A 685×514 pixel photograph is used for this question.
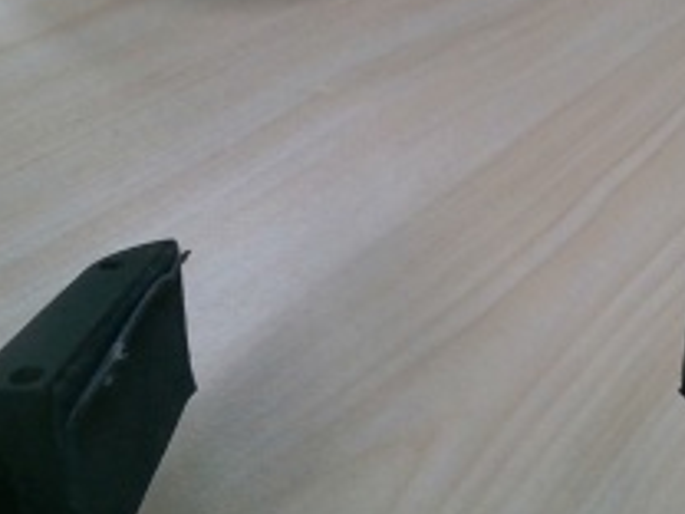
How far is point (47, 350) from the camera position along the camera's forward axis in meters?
0.07

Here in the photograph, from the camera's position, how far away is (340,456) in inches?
5.37

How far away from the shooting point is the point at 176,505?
0.13m

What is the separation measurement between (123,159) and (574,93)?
4.82 inches

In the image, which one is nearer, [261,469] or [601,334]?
[261,469]

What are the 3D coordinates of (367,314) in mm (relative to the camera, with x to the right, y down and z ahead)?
(5, 12, 151)

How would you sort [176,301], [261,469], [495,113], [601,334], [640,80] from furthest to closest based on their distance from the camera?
[640,80], [495,113], [601,334], [261,469], [176,301]

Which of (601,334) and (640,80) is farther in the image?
(640,80)

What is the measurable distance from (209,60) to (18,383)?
0.387 ft

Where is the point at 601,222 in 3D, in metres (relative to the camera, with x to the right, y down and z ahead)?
(0.066, -0.009, 0.178)

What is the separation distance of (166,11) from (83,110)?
0.116ft

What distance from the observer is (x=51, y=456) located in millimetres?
67

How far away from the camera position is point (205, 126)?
16.1 cm

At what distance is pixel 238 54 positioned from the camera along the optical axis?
173mm

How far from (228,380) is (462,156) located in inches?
3.18

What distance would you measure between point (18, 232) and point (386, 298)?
75 mm

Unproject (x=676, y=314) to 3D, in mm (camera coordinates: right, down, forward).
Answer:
(81, 14, 171)

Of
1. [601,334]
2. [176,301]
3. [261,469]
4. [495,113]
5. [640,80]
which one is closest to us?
[176,301]

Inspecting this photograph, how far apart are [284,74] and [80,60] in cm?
4.6

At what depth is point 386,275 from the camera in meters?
0.16

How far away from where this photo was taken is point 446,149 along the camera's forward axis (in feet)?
0.58

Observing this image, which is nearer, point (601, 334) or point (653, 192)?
point (601, 334)

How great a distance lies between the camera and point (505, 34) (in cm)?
20.1
